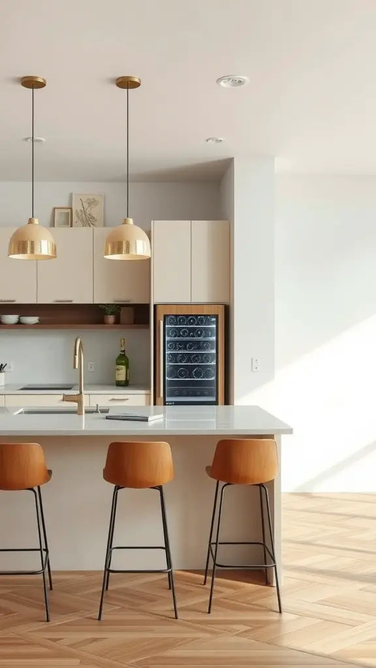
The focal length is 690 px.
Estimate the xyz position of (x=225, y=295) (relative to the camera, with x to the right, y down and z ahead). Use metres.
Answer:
(0.32, -0.33, 5.90)

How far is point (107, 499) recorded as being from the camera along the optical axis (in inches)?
160

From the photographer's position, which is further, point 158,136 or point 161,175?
point 161,175

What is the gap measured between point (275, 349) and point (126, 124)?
2591 millimetres

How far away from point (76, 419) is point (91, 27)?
2110 mm

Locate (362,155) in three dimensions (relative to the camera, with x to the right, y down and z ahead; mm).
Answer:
(1425, -1456, 5621)

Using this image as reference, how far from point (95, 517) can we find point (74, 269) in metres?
2.64

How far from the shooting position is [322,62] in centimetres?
379

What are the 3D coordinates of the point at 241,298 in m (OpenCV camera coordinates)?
(0.45, -0.30, 5.76)

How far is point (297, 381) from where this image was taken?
6336 mm

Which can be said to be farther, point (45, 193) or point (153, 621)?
point (45, 193)

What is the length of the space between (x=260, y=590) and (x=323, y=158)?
351 cm

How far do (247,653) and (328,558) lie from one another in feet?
5.11

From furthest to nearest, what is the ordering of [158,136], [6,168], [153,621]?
1. [6,168]
2. [158,136]
3. [153,621]

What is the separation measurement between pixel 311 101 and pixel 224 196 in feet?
6.36

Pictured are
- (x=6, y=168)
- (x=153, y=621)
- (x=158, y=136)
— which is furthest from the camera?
(x=6, y=168)

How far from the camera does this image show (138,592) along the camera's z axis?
3805 millimetres

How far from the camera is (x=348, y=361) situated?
6.37 meters

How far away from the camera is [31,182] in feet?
21.2

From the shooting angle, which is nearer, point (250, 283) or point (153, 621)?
point (153, 621)

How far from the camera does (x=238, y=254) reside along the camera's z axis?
5.77 m

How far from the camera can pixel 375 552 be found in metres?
4.57

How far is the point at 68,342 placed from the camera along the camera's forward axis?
6520mm
